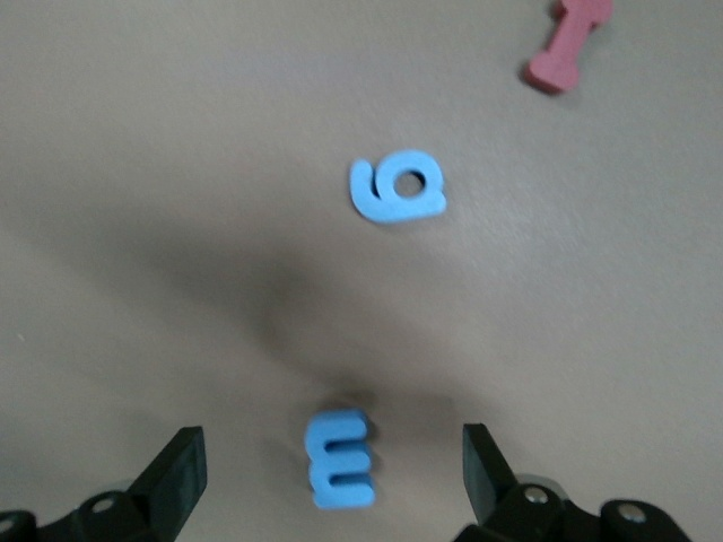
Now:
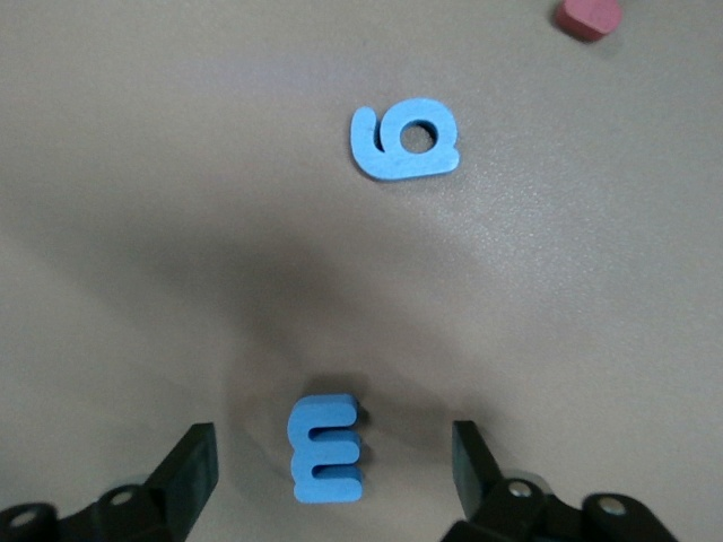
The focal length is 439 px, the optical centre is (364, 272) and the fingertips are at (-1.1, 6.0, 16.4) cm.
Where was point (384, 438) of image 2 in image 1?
[392, 446]
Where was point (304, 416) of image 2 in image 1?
[319, 430]
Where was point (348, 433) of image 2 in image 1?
[359, 444]
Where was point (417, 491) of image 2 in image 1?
[426, 494]
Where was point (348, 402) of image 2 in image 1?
[358, 417]
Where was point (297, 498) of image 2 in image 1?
[317, 505]
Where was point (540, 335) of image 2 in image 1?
[525, 350]
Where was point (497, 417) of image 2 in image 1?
[493, 422]
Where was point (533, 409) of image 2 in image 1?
[525, 414]
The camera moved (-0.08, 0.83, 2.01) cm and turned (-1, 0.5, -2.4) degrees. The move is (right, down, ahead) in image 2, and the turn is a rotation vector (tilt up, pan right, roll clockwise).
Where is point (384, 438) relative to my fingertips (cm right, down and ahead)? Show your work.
In image 1: (392, 446)
Lens distortion: small
Without the rotation = (392, 446) rotated by (1, -0.5, 2.4) degrees = (381, 438)
Disparity in x = 381 − 384 = -3 px, too small to triangulate
Estimated depth ≈ 15.4 cm
Right of the camera = (x − centre x) × depth ÷ focal length = (384 − 364) × 15.4 ÷ 439 = 0.7 cm
Down from the camera = (y − centre y) × depth ÷ focal length = (438 − 272) × 15.4 ÷ 439 = 5.8 cm
From the fingertips = (right, down, depth) − fingertips = (0.7, 5.8, 15.4) − (-1.1, 6.0, 16.4) = (1.8, -0.2, -1.0) cm
Would the fingertips close on that exact spot? yes
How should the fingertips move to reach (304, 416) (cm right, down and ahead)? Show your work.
In image 1: (319, 430)
Lens distortion: small
Without the rotation = (319, 430) rotated by (1, -0.5, 2.4) degrees = (309, 419)
Disparity in x = 309 − 304 = 5 px, too small to triangulate
Estimated depth ≈ 14.4 cm
Right of the camera = (x − centre x) × depth ÷ focal length = (304 − 364) × 14.4 ÷ 439 = -2.0 cm
Down from the camera = (y − centre y) × depth ÷ focal length = (416 − 272) × 14.4 ÷ 439 = 4.7 cm
From the fingertips = (right, down, depth) − fingertips = (-2.0, 4.7, 14.4) − (-1.1, 6.0, 16.4) = (-0.9, -1.3, -2.0) cm
Would the fingertips close on that exact spot? maybe
